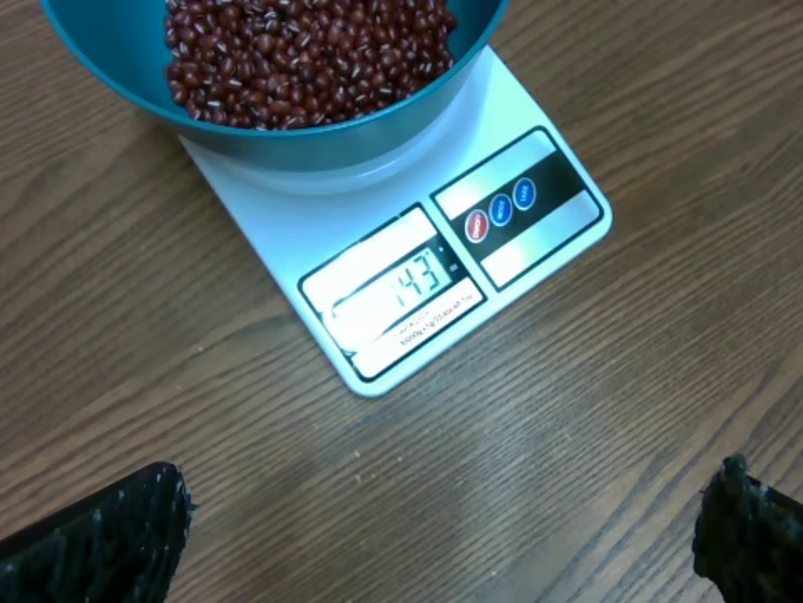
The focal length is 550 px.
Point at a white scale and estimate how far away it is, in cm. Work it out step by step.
Pixel: (409, 240)
Opposite edges: (273, 274), (531, 97)
Size in the image = sqrt((531 - 273)^2 + (274 - 97)^2) = 313 px
Actual size: about 15.0 cm
Distance = focal length * actual size / size in the image = 550 * 15.0 / 313 = 26.4 cm
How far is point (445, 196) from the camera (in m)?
0.254
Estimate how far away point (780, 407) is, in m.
0.264
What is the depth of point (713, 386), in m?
0.265
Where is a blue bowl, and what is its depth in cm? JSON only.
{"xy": [111, 30], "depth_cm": 20.4}
